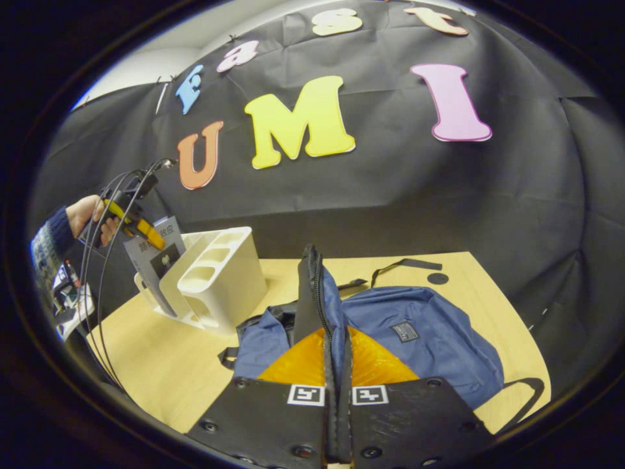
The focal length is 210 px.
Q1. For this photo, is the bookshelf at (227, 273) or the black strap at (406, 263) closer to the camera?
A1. the bookshelf

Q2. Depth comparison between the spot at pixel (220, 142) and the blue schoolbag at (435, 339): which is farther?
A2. the spot at pixel (220, 142)

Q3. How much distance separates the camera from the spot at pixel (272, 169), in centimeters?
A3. 67.0 centimeters

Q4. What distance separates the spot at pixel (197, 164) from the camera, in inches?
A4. 31.5 inches

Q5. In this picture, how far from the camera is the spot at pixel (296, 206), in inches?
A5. 26.4 inches

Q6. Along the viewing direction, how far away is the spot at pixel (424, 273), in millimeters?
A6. 507 millimeters

